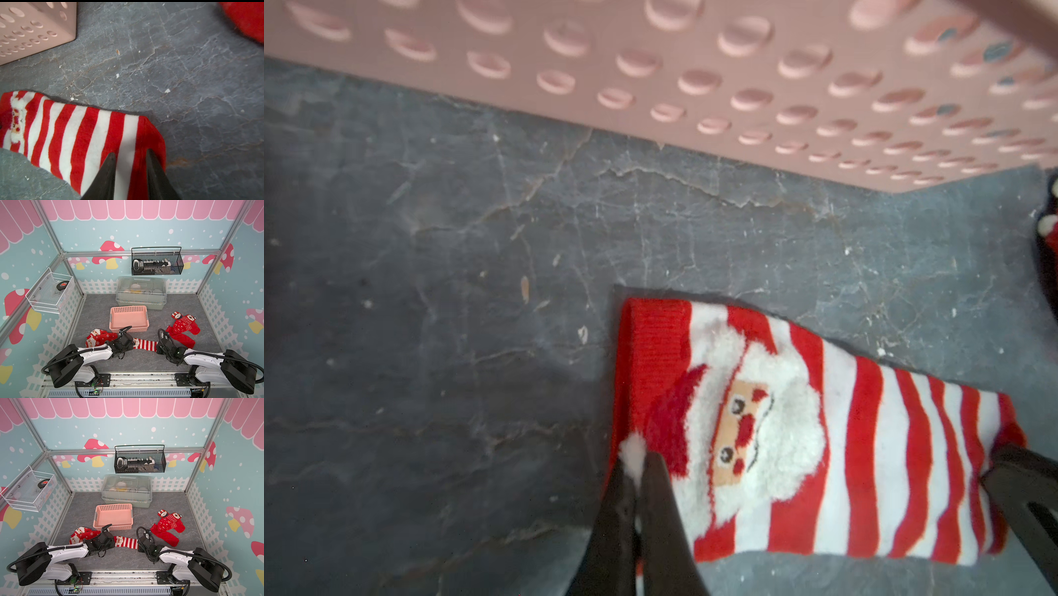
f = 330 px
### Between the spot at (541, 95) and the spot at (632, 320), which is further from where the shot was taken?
the spot at (632, 320)

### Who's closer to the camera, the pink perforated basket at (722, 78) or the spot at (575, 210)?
the pink perforated basket at (722, 78)

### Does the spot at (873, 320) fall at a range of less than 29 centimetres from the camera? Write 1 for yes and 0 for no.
1

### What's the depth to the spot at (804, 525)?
13.3 centimetres

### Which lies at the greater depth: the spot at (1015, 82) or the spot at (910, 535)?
the spot at (910, 535)

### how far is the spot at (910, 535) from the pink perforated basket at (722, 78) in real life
19.6 centimetres

